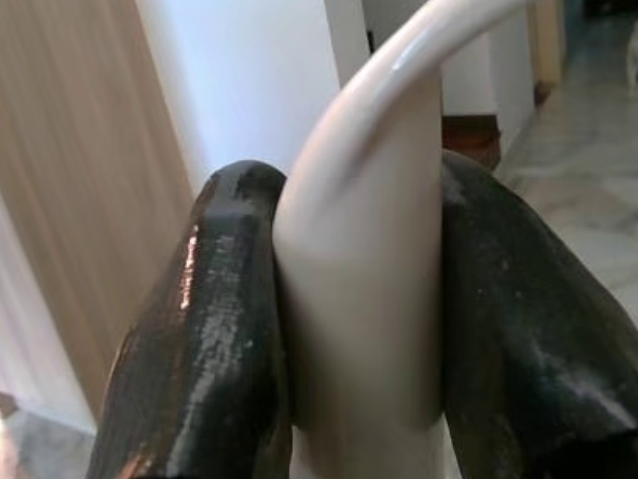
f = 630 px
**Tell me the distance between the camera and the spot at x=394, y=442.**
79 mm

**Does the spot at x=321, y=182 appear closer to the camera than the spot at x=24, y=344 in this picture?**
yes

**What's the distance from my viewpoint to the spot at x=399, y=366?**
74 mm

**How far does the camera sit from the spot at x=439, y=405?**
79 mm

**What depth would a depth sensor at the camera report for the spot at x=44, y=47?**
1078 mm

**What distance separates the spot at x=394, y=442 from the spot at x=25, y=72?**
1152 mm

